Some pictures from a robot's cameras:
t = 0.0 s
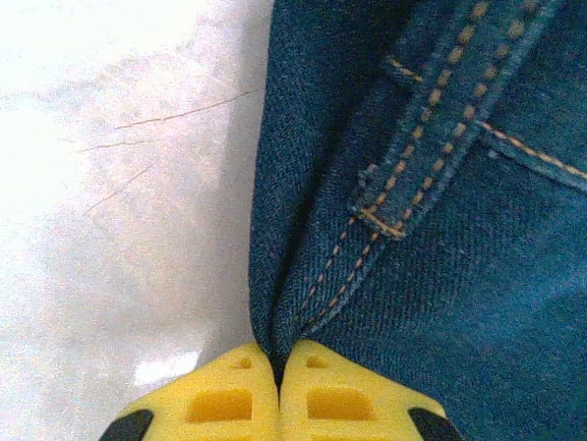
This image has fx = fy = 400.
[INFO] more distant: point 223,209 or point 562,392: point 562,392
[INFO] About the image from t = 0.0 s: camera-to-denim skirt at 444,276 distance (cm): 9.8
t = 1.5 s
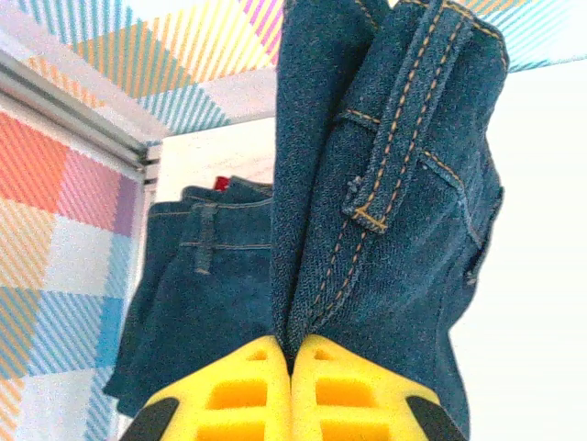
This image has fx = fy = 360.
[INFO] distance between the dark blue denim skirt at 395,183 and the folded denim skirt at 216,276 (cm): 24.2
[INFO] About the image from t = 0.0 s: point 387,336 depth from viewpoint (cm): 10.2
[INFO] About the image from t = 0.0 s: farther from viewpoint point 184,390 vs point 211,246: point 211,246
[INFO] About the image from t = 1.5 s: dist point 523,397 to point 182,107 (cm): 44.7
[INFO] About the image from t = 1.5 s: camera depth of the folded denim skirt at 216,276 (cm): 31.0
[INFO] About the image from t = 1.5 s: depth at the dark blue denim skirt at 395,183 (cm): 9.1
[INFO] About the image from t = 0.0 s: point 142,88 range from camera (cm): 8.8
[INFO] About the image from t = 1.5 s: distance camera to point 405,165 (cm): 9.1
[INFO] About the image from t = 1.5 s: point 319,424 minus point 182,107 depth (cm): -37.7
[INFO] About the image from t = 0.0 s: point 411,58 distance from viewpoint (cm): 8.8
